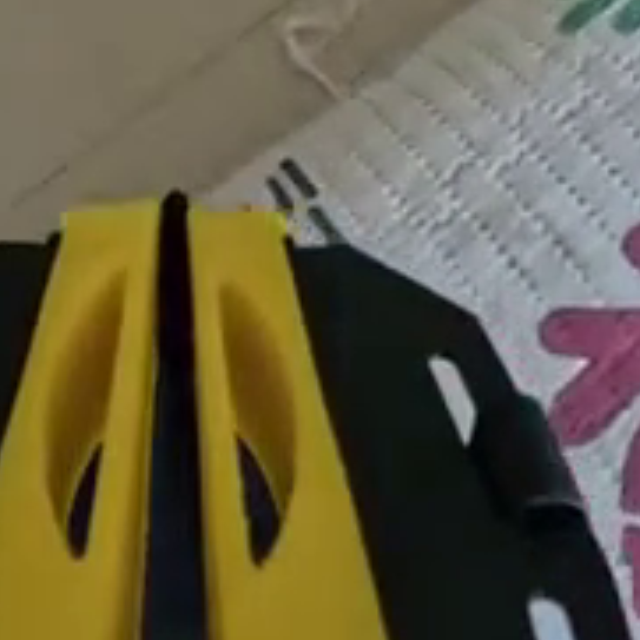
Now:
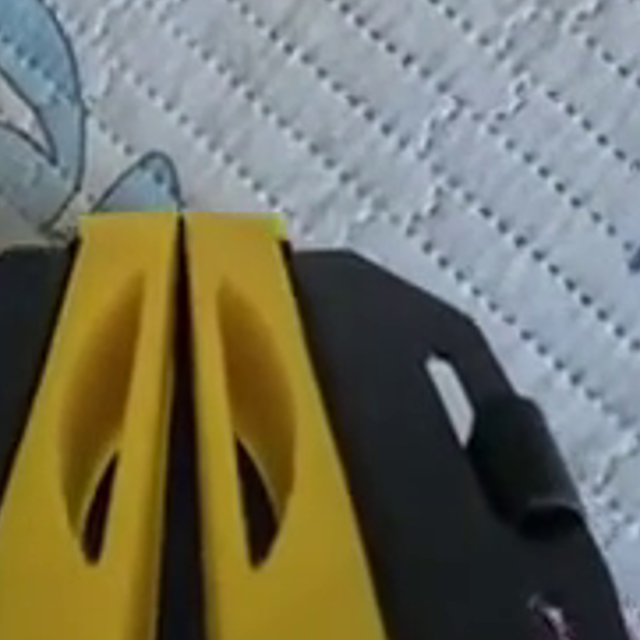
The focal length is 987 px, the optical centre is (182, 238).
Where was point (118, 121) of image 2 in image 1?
out of view
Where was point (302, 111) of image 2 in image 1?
out of view
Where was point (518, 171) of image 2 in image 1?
out of view
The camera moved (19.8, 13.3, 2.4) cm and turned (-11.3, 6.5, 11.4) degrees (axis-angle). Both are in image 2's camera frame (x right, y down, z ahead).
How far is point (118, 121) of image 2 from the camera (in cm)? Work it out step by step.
In image 1: out of view, so can't triangulate
Depth by eye ≈ 22.2 cm
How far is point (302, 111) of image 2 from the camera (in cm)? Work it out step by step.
In image 1: out of view, so can't triangulate
Depth by eye ≈ 21.1 cm
